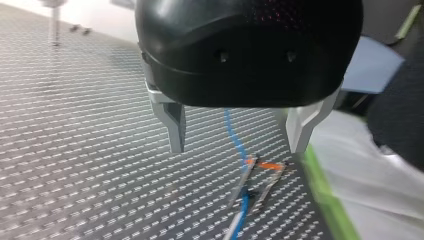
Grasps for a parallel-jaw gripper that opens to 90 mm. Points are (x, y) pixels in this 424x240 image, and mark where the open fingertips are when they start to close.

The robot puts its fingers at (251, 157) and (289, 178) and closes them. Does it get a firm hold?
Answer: Yes

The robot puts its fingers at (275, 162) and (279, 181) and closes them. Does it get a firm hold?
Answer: Yes

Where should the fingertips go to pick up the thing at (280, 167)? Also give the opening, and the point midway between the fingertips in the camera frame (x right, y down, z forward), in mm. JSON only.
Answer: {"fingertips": [[266, 162], [271, 179]], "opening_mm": 45, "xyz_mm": [94, 71, 531]}

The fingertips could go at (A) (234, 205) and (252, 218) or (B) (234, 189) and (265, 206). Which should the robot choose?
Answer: A

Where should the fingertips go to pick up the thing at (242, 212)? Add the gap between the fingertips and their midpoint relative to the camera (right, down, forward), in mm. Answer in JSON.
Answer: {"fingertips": [[232, 202], [255, 218]], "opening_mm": 37, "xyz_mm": [40, 113, 424]}

